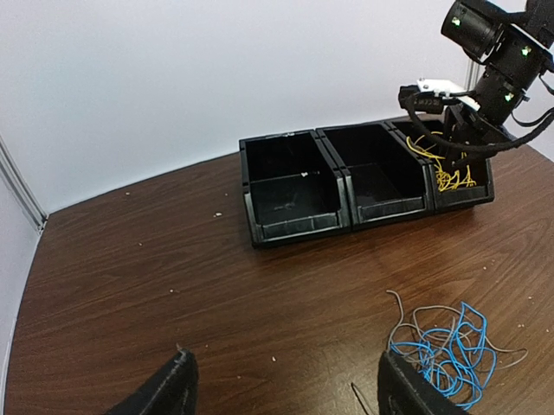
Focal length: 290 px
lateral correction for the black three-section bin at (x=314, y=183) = Right
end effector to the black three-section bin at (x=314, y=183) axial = 38.2 centimetres
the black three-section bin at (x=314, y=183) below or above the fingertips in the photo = Above
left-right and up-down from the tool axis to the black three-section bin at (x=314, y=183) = Right 4.3 centimetres / down 5.7 centimetres
